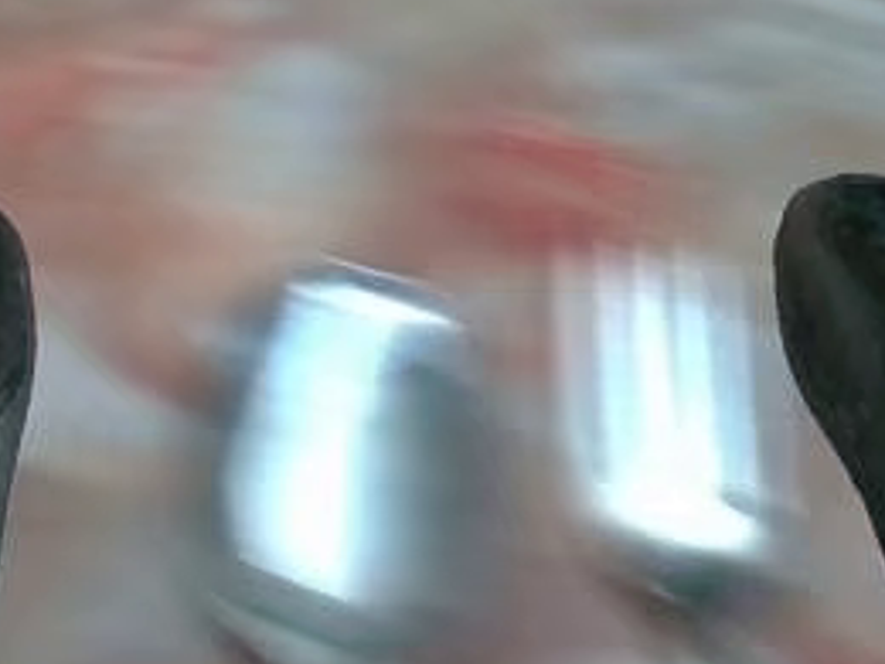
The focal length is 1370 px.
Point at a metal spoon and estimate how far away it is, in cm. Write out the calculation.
Position in the image: (352, 447)
Opposite edges: (213, 611), (457, 630)
Size in the image = sqrt((457 - 213)**2 + (630 - 611)**2) = 245 px
True size ~ 3.0 cm
Distance from the camera = focal length * true size / size in the image = 1370 * 3.0 / 245 = 16.8 cm
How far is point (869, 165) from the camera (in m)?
0.23
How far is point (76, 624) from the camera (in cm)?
16.7
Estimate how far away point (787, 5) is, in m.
0.27
